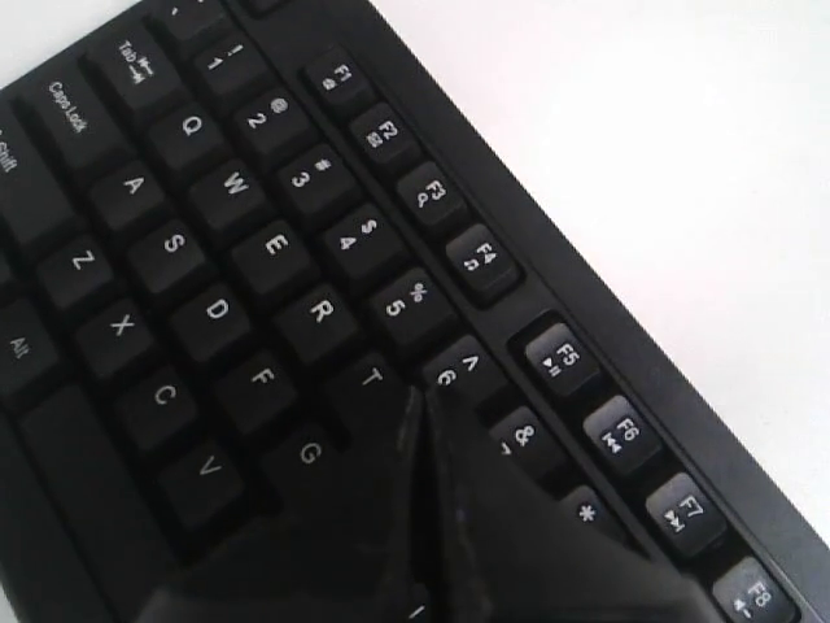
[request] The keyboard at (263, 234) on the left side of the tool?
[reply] Yes.
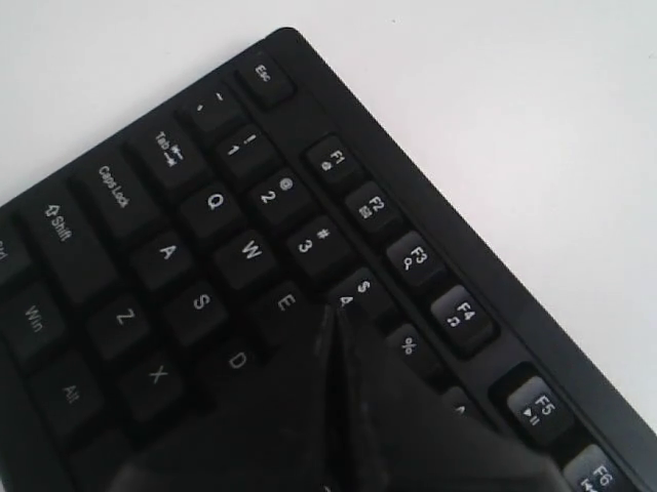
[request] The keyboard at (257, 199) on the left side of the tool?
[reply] Yes.
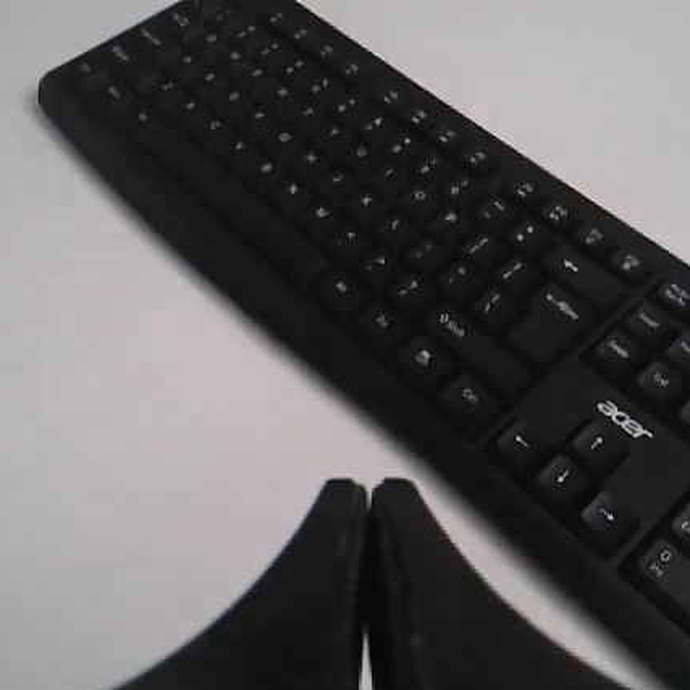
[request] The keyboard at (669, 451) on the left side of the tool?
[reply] No.
